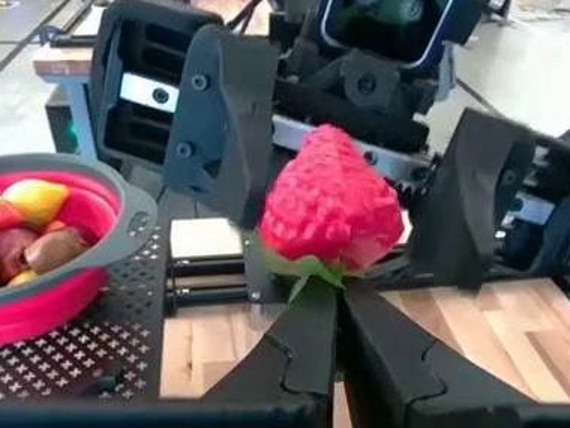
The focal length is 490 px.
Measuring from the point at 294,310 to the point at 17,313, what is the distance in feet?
1.06

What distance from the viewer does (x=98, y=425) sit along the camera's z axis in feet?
0.11

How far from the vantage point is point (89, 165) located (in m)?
0.46

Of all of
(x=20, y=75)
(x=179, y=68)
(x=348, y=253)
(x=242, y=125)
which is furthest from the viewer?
(x=20, y=75)

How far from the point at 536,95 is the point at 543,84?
1.140ft

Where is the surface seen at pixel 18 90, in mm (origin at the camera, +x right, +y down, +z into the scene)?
(-1939, -895, 3570)

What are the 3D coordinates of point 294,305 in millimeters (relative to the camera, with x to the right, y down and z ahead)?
(2, 17, 90)

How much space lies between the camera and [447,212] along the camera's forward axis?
0.496 feet

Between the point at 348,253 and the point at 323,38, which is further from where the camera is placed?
the point at 323,38

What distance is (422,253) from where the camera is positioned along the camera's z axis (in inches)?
6.55

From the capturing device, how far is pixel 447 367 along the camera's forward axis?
6.6 centimetres

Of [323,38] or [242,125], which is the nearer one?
[242,125]

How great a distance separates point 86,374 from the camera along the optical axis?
1.158 ft

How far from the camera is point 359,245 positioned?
10.0 cm

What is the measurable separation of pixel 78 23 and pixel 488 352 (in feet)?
5.73

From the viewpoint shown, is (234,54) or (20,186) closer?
(234,54)

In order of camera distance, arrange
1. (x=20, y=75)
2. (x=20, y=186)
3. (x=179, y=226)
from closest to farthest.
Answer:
(x=20, y=186) → (x=179, y=226) → (x=20, y=75)

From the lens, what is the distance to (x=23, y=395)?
33.6cm

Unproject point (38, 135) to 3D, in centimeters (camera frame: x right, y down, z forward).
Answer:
(-151.6, -47.9, 301.1)

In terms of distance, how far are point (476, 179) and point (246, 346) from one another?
0.46m

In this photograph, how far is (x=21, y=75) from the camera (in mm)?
3829

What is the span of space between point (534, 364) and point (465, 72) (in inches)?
164.94

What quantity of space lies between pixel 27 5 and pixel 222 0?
165.32 inches
